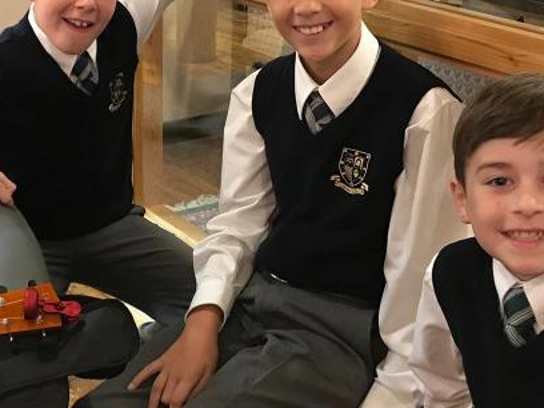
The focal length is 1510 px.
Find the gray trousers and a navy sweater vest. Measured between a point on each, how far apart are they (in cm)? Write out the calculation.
Gray trousers: at (250, 383), depth: about 196.5 cm
Navy sweater vest: at (335, 178), depth: about 198.3 cm
Gap across the image: about 29.1 cm
Depth gap = 198.3 - 196.5 = 1.8 cm
Distance = sqrt(gap across the image^2 + depth gap^2) = sqrt(29.1^2 + 1.8^2) = 29.2 cm
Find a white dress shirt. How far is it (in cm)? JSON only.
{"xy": [407, 218], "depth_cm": 194.1}
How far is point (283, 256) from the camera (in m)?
2.052
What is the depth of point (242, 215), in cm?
213.1
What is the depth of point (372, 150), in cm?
195.1
